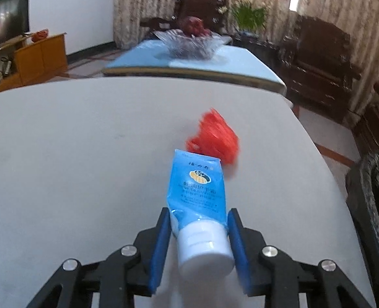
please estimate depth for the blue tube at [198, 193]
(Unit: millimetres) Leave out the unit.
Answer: 128
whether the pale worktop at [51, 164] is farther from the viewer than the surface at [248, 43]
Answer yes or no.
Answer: No.
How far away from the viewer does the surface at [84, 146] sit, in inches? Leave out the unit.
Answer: 9.9
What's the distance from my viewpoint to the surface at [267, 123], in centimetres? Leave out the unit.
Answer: 32.9
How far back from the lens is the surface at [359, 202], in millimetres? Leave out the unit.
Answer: 167
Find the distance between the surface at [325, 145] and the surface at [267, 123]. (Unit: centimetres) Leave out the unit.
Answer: 122.3
